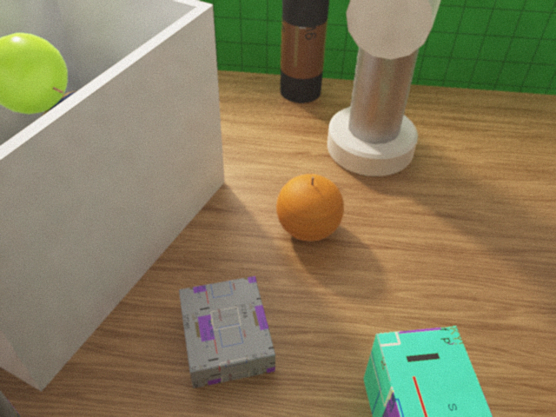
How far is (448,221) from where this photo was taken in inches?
23.96

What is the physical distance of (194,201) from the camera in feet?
1.942

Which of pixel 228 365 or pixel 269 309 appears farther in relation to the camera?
pixel 269 309

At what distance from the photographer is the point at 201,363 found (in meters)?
0.448

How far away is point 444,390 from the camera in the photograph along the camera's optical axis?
386 mm

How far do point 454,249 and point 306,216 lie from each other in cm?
17.1

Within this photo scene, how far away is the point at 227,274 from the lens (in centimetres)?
55.0

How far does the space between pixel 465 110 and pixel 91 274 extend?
21.80 inches

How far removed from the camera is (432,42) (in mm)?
952

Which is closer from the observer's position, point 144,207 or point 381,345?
point 381,345

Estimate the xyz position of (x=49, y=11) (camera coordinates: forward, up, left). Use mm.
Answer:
(563, 206, 240)

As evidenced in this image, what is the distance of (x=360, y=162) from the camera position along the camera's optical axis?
0.642 metres

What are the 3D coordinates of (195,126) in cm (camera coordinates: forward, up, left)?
(53.7, 8.2, 8.3)

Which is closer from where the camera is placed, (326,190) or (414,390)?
(414,390)

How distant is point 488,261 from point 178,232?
334mm

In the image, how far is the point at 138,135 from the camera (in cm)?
45.7

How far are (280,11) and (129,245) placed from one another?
0.597 m
